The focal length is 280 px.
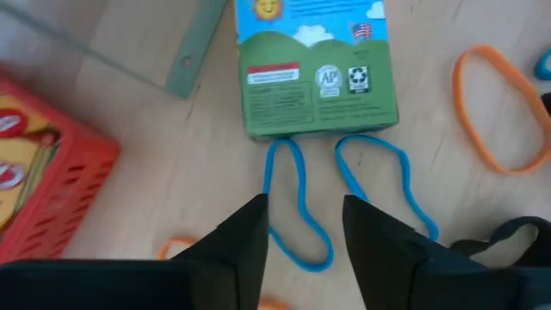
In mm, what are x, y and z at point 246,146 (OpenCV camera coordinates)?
(-18, -6, 160)

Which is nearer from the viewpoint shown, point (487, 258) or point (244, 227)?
point (244, 227)

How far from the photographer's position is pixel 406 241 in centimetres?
6.9

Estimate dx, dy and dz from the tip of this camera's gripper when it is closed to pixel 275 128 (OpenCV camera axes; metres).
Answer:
(-0.012, -0.033, 0.023)

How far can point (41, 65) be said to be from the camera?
170 mm

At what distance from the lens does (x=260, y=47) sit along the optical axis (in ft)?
0.440

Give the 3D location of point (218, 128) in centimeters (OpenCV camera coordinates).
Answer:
(-3.5, -1.7, 16.2)

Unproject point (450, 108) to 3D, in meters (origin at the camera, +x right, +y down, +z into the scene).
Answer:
(0.097, -0.028, 0.155)

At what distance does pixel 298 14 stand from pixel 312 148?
0.069m

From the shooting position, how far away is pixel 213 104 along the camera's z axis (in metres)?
0.163

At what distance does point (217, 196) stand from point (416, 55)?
0.457 ft

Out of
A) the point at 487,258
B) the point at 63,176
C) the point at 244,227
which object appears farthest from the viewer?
the point at 487,258

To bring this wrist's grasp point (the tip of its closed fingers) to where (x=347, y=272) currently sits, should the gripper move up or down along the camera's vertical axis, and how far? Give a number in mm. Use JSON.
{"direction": "down", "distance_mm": 45}

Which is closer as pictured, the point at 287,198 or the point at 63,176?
the point at 63,176

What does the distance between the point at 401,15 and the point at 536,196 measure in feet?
0.409

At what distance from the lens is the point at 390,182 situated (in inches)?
6.10

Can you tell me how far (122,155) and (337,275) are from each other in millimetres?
142

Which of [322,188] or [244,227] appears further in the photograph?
[322,188]

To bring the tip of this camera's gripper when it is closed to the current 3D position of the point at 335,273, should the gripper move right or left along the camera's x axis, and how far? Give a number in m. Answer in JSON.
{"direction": "right", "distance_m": 0.022}

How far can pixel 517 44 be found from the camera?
0.508 feet

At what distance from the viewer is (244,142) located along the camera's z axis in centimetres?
16.1

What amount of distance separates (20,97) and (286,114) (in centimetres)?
11.9

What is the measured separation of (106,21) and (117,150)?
0.080 meters

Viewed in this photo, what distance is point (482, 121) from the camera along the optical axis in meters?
0.154

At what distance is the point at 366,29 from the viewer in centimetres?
13.2

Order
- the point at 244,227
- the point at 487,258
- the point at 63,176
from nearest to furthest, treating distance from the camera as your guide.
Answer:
the point at 244,227 → the point at 63,176 → the point at 487,258

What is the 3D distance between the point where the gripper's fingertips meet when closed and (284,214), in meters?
0.050
